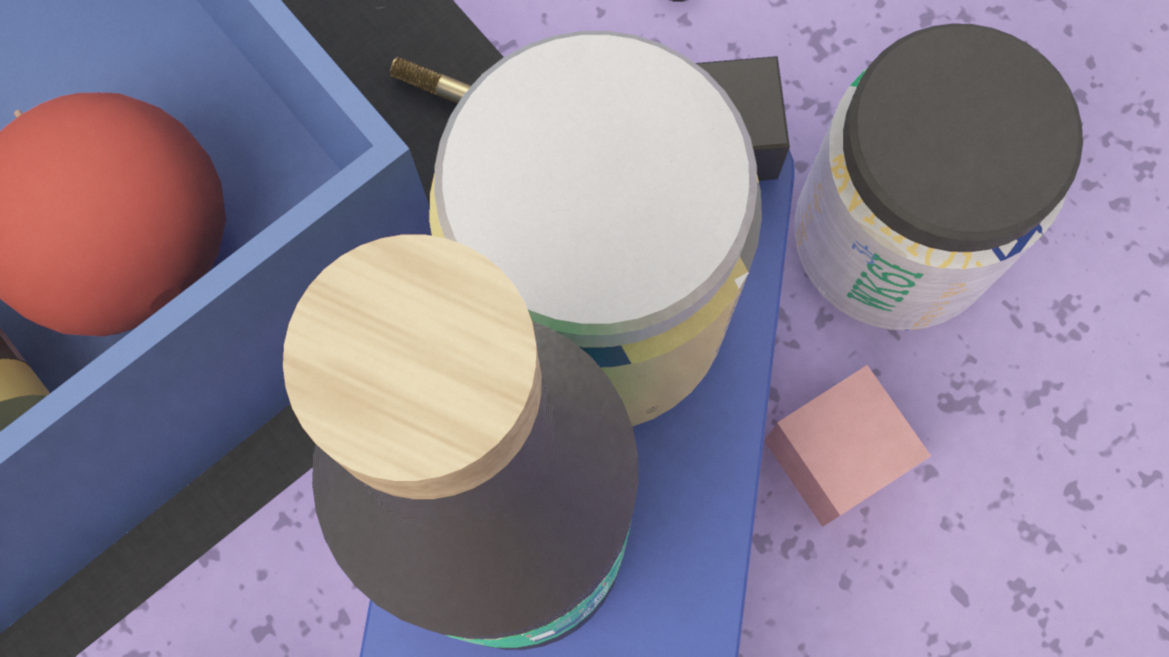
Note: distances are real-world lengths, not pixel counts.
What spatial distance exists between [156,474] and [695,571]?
17.8 cm

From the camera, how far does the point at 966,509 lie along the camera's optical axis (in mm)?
467

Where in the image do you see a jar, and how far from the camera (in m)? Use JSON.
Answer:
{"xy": [936, 175], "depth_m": 0.391}

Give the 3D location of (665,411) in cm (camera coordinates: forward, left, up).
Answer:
(39.6, -2.3, -2.4)

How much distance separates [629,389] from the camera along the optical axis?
336mm

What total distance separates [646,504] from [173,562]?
0.17 meters

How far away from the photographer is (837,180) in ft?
1.35

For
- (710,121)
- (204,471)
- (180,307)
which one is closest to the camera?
(710,121)

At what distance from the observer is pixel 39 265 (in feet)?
1.36

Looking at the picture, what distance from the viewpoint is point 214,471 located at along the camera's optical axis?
0.47m

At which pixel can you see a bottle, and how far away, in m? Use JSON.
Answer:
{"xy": [458, 445], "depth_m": 0.161}

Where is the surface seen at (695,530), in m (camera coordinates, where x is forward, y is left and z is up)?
(0.388, -0.031, -0.057)

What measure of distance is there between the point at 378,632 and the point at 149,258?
137mm

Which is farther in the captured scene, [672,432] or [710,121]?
[672,432]

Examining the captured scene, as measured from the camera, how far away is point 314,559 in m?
0.47

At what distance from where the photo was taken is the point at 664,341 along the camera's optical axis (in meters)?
0.31

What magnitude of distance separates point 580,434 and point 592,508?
0.60 inches

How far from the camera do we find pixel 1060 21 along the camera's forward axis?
51.1 centimetres

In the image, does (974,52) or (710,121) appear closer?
(710,121)
